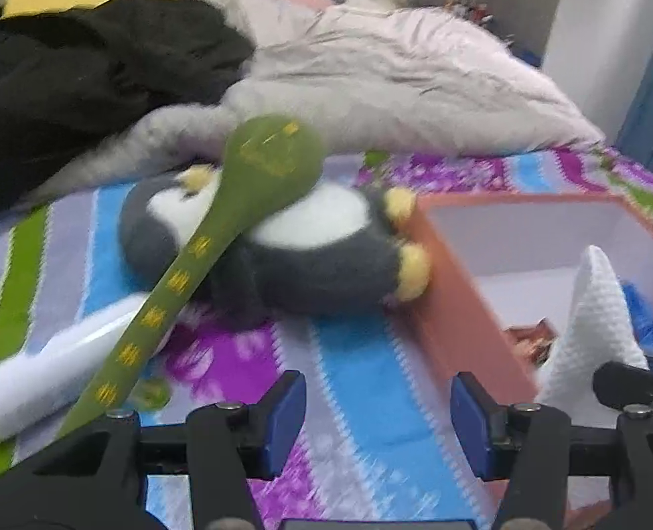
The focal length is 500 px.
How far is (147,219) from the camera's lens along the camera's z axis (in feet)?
1.53

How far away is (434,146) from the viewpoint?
2.514 feet

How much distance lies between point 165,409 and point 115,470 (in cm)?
35.8

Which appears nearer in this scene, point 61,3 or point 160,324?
point 160,324

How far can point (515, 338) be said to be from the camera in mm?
484

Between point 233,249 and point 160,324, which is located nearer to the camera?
point 160,324

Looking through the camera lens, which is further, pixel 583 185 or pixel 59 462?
pixel 583 185

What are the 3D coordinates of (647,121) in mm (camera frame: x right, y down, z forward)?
(1615, -744, 2094)

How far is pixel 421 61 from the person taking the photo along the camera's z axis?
103.4 cm

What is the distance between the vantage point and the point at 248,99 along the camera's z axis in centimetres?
68.6

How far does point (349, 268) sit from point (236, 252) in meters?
0.10

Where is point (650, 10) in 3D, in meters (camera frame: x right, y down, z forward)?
(1.482, -1.214, 1.761)

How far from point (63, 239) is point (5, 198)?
11.1 centimetres

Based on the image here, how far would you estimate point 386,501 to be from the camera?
35.8 centimetres

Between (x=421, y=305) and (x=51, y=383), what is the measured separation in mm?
354

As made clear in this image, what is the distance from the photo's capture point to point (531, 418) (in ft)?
0.32

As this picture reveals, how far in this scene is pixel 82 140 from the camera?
0.58 metres
